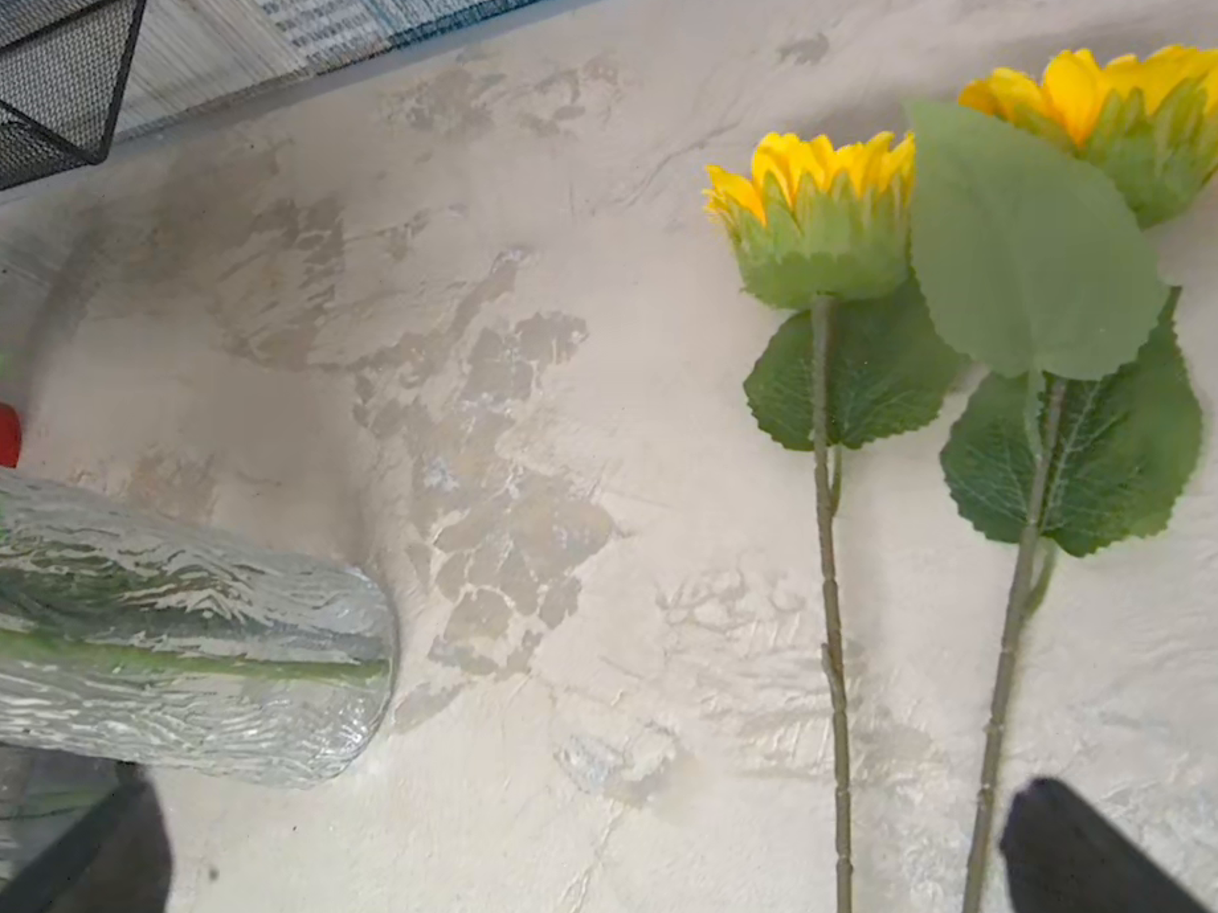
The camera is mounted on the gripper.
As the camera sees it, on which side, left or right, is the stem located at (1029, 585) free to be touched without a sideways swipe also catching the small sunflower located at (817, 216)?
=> right
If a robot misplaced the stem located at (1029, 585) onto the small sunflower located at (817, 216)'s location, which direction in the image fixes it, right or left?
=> right
